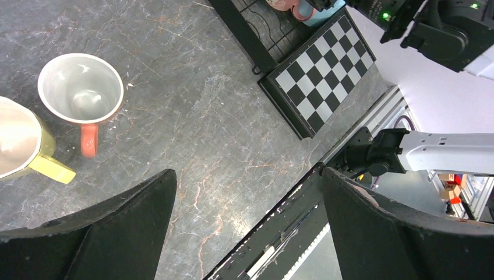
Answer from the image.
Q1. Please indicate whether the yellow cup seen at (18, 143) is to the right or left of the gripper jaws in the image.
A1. left

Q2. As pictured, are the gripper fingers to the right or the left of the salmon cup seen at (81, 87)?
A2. right

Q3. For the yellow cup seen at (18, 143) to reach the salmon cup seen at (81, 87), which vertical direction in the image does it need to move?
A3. up

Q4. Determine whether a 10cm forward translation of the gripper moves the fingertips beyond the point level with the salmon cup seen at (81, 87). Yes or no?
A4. no

